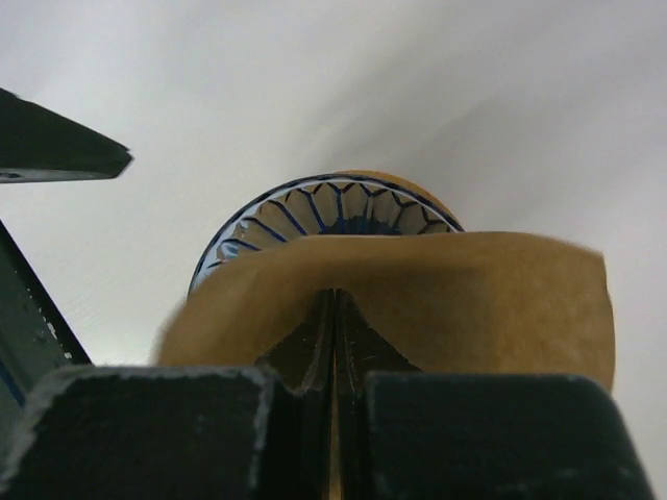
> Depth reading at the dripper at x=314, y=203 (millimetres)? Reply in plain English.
Along the camera's viewing axis, the dripper at x=314, y=203 is 147 millimeters out.
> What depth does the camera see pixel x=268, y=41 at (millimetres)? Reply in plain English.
Seen from the camera, pixel x=268, y=41 lies at a depth of 298 millimeters.
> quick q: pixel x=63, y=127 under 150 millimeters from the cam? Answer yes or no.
Yes
